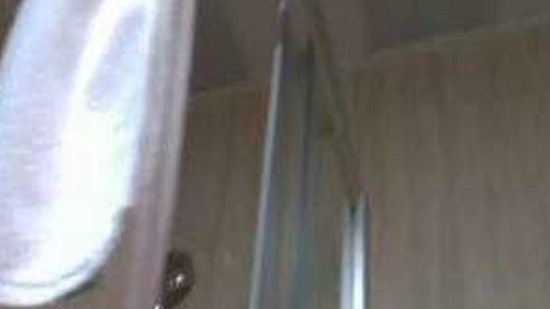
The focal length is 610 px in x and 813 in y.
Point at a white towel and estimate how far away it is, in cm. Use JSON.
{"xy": [66, 136], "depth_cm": 49.4}
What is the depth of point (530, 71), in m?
1.341
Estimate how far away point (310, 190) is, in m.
0.919
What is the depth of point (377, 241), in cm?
129.1
